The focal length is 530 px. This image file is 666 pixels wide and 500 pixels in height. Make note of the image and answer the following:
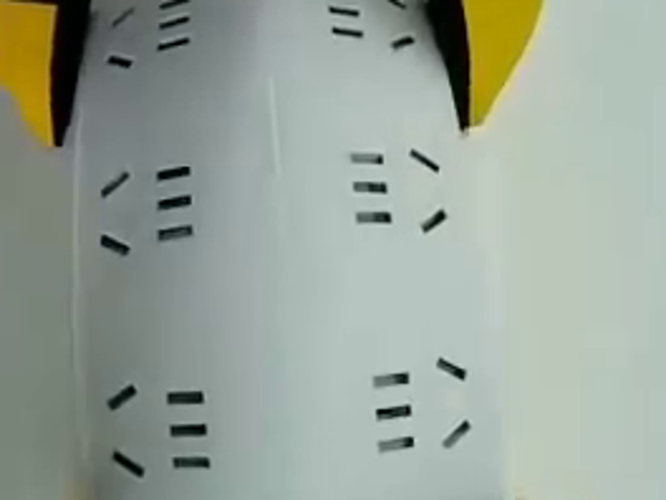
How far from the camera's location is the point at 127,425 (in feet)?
0.314

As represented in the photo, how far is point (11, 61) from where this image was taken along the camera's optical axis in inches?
3.92

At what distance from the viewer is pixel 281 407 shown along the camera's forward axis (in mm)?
96

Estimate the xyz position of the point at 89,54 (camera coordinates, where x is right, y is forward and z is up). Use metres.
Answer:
(-0.059, 0.116, 0.049)

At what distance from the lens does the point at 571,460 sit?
0.129 meters

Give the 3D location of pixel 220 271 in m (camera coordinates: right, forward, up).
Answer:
(-0.022, 0.102, -0.004)

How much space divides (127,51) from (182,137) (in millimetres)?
30

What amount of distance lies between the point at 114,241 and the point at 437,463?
0.266 feet

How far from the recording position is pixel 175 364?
98mm

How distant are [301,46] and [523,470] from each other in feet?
0.394

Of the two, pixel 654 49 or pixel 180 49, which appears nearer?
pixel 180 49

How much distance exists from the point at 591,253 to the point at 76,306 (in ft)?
0.444

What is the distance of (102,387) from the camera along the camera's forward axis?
0.098 meters

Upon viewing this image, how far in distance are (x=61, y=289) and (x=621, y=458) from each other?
16.3 cm

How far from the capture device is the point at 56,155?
132mm

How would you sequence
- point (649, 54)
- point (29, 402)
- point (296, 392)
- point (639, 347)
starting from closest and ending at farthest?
point (296, 392) < point (29, 402) < point (639, 347) < point (649, 54)

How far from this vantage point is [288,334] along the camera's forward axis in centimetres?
9.9

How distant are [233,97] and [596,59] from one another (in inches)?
4.92

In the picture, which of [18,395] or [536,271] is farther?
[536,271]

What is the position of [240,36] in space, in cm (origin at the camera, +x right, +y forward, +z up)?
(-2.0, 11.5, 4.9)

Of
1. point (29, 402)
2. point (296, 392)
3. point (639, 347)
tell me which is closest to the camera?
point (296, 392)

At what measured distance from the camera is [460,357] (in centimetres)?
10.9

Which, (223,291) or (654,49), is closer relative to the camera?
(223,291)
